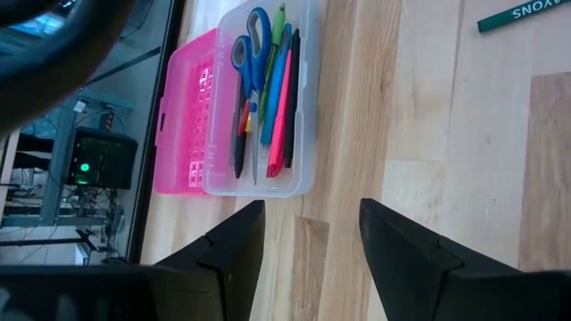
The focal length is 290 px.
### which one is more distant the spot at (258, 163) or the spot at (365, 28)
The spot at (258, 163)

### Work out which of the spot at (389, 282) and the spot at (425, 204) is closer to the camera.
The spot at (389, 282)

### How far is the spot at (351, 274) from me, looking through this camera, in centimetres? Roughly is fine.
About 24 centimeters

